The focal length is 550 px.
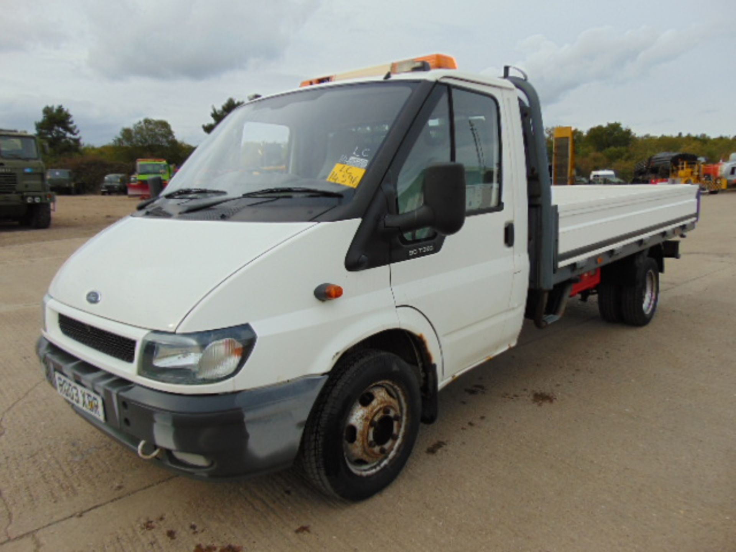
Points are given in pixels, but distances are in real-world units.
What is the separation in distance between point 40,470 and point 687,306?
666 cm

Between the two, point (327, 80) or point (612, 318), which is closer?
point (327, 80)

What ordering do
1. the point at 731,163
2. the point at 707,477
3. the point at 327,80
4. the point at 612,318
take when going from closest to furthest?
the point at 707,477 → the point at 327,80 → the point at 612,318 → the point at 731,163

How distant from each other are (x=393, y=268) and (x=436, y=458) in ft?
4.05

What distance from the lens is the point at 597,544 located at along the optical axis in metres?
2.44

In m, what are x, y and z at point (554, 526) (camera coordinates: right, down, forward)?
(0.87, 1.17, 2.56)

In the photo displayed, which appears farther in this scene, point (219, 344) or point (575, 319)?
point (575, 319)

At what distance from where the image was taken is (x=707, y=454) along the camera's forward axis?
319 cm

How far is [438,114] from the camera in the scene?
2936 mm

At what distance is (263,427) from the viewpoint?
221 cm

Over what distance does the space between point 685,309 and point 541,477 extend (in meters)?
4.49

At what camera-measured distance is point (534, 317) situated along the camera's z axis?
4.04m

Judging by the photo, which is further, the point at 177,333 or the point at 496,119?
the point at 496,119

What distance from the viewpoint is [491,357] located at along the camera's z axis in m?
3.57

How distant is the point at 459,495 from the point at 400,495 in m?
0.31

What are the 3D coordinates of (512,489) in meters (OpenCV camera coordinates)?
(0.76, 1.12, 2.87)

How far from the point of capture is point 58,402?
155 inches

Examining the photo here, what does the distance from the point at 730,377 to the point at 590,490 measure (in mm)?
2273

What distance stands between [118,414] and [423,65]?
2339 millimetres

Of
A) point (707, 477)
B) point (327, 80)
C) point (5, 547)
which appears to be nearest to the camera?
point (5, 547)

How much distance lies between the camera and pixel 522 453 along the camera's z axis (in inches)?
127

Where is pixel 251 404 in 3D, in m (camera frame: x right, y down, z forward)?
(-0.46, 0.51, 2.17)

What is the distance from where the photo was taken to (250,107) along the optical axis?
3.60m
